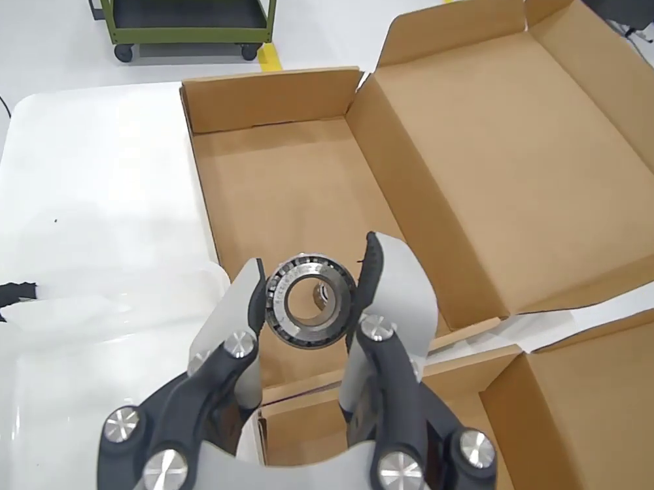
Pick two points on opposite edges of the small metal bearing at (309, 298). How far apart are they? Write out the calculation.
Real span ≈ 3.6 cm
Opposite edges: (303, 347), (315, 253)
Span in pixels = √((315 - 303)² + (347 - 253)²) = 95 px
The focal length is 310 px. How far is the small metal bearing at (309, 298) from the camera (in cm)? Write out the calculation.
Distance = focal length · real span / span in pixels = 310 · 3.6 / 95 = 11.7 cm
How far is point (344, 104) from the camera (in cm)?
38.7
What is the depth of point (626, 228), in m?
0.253
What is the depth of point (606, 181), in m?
0.270
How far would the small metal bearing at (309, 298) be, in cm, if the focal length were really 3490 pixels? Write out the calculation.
Distance = focal length · real span / span in pixels = 3490 · 3.6 / 95 = 132.3 cm
